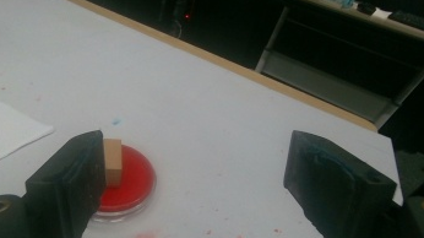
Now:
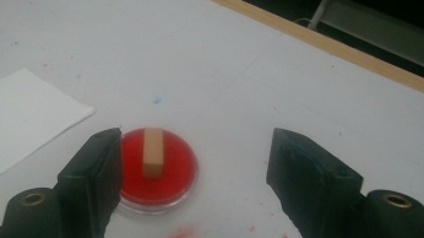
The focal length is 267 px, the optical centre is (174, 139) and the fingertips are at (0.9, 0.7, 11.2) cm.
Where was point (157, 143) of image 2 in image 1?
[118, 153]
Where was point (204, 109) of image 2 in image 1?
[160, 129]
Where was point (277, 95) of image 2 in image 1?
[226, 118]
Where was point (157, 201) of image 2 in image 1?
[116, 209]
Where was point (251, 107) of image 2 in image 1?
[203, 128]
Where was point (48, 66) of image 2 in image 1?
[6, 90]
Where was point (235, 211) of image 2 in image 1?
[193, 217]
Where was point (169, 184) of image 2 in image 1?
[128, 192]
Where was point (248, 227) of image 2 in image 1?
[205, 231]
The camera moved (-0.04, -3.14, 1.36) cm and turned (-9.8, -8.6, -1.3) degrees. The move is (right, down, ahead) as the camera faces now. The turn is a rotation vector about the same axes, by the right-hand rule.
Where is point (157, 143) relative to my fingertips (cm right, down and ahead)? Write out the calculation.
Same point in image 1: (118, 153)
Lens distortion: small
Without the rotation = (118, 153) rotated by (9.8, 8.6, 1.3) degrees = (159, 106)
Disparity in y = 106 - 143 = -37 px
Pixels from centre = 106 - 139 = -33 px
Depth = (focal length · move down - pixels from centre · move ahead) / disparity = (267 · (-3.14) - (-33) · 1.36) / (-37) = (-838.38 - (-44.88)) / (-37) = -793.5 / (-37) = 21.4 cm
Right of the camera = (x - centre x) · depth / focal length = (157 - 174) · 21.4 / 267 = -1.4 cm
Down from the camera = (y - centre y) · depth / focal length = (143 - 139) · 21.4 / 267 = 0.3 cm
Offset = (right, down, depth) - fingertips = (-1.4, 0.3, 21.4) - (0.9, 0.7, 11.2) = (-2.3, -0.4, 10.2) cm
Would the fingertips close on that exact spot? no
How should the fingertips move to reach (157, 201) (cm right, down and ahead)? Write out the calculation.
Same point in image 1: (116, 209)
Lens distortion: small
Without the rotation = (116, 209) rotated by (9.8, 8.6, 1.3) degrees = (157, 160)
Disparity in y = 160 - 201 = -41 px
Pixels from centre = 160 - 139 = 21 px
Depth = (focal length · move down - pixels from centre · move ahead) / disparity = (267 · (-3.14) - 21 · 1.36) / (-41) = (-838.38 - 28.56) / (-41) = -866.94 / (-41) = 21.1 cm
Right of the camera = (x - centre x) · depth / focal length = (157 - 174) · 21.1 / 267 = -1.3 cm
Down from the camera = (y - centre y) · depth / focal length = (201 - 139) · 21.1 / 267 = 4.9 cm
Offset = (right, down, depth) - fingertips = (-1.3, 4.9, 21.1) - (0.9, 0.7, 11.2) = (-2.2, 4.2, 9.9) cm
Would the fingertips close on that exact spot? no
